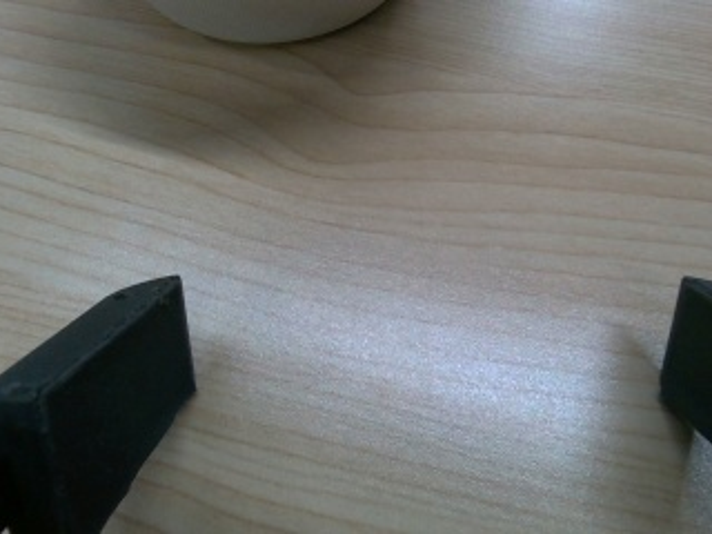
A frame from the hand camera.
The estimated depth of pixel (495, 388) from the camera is 0.096 meters.
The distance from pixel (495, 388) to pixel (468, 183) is 0.050 meters.
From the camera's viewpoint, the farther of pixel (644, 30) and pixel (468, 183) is pixel (644, 30).
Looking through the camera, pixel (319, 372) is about 0.099 meters away.
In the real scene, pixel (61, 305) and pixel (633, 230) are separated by 0.130 meters, point to point.
